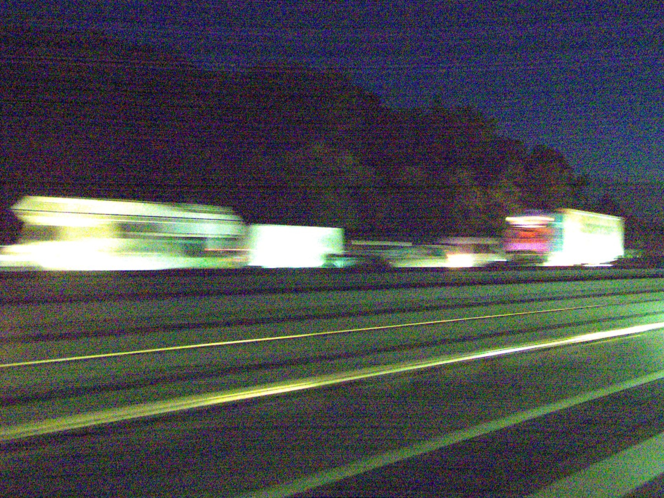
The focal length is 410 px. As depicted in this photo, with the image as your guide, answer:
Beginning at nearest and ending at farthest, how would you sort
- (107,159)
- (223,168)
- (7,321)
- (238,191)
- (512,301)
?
1. (7,321)
2. (512,301)
3. (238,191)
4. (223,168)
5. (107,159)

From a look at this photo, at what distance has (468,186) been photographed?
2795 inches

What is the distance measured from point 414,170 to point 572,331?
70114 millimetres

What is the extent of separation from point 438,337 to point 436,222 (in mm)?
71850

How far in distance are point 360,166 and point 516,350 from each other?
6923 centimetres

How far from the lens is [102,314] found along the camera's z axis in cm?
240

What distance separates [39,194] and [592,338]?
59.6 m

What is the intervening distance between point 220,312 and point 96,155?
243ft

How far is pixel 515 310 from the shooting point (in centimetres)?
422

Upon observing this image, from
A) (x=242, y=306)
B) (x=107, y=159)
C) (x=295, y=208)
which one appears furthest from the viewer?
(x=107, y=159)

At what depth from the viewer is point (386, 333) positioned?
343 centimetres

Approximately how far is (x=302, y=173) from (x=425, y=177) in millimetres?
25876

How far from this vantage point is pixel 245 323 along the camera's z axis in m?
2.85

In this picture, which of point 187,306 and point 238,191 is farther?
point 238,191

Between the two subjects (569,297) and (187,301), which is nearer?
(187,301)

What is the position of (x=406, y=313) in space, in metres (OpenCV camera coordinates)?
(0.65, 0.53, 3.51)

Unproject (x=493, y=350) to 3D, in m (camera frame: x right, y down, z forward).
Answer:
(1.78, 1.07, 4.44)

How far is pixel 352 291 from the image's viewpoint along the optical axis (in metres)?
3.46

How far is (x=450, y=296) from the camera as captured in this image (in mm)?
3779

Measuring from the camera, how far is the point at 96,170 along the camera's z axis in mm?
66186

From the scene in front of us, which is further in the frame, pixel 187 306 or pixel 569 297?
pixel 569 297

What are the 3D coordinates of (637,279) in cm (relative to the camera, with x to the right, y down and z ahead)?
(424, 41, 551)

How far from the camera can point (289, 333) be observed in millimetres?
2967
